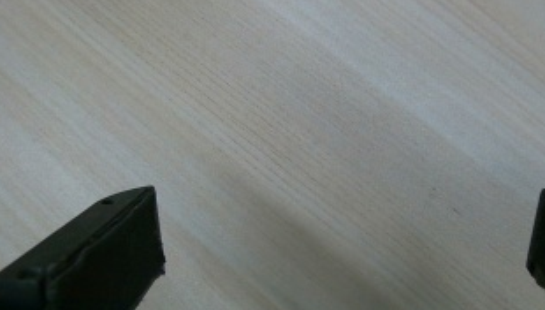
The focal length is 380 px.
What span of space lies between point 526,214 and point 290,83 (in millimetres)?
93

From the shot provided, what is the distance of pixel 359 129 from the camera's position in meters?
0.133

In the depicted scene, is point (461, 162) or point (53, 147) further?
point (53, 147)

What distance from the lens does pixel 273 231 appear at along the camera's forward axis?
130 mm

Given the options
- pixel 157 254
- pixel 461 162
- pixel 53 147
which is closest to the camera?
pixel 157 254

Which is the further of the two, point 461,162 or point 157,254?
point 461,162

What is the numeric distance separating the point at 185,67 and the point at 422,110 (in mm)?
87

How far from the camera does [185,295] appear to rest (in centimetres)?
12.9

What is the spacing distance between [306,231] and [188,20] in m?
0.090

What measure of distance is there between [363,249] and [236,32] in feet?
0.299

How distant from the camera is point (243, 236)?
0.429 ft

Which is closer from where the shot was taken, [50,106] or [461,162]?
[461,162]

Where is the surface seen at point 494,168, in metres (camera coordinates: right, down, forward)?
(0.076, 0.004, 0.124)

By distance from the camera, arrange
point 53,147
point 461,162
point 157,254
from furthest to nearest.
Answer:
point 53,147 → point 461,162 → point 157,254

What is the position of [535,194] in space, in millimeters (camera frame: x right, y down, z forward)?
(89, 13, 120)

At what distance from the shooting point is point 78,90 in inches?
5.92

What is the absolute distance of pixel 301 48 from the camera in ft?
0.466

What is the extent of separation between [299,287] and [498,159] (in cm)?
8.1

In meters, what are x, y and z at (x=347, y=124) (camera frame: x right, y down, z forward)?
(0.027, -0.011, 0.134)

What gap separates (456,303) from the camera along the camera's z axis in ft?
0.382

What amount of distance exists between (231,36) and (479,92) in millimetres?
92

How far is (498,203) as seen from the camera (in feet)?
0.397

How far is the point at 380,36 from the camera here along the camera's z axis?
0.456 ft
